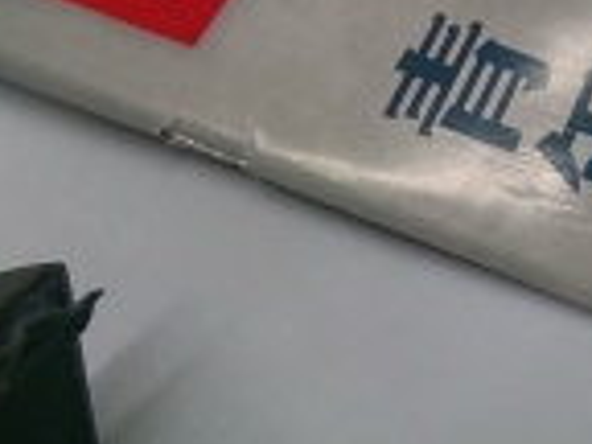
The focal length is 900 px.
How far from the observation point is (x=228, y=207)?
0.361ft

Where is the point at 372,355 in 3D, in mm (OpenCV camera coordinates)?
(9, 15, 98)

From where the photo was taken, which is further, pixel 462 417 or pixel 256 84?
pixel 256 84

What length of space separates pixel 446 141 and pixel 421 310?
0.021 m

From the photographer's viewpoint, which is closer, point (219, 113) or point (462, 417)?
point (462, 417)

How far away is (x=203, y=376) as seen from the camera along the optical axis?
100mm

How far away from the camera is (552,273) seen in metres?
0.098

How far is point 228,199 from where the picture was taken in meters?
0.111

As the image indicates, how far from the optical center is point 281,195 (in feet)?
0.360

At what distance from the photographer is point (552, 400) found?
92 millimetres

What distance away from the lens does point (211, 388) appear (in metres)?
0.100

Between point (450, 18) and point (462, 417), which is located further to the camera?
point (450, 18)

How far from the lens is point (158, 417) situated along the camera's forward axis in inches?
3.90

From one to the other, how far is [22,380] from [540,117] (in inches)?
2.55

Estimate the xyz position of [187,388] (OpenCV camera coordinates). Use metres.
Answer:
(-0.011, 0.018, 0.100)

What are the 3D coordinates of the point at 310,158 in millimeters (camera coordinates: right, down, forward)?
(2, -7, 109)

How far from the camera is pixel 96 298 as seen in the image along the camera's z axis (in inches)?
4.21

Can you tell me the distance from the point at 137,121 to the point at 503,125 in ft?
0.145

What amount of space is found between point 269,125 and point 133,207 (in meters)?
0.019

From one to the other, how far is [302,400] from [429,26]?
50 millimetres

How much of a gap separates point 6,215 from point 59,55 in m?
0.021
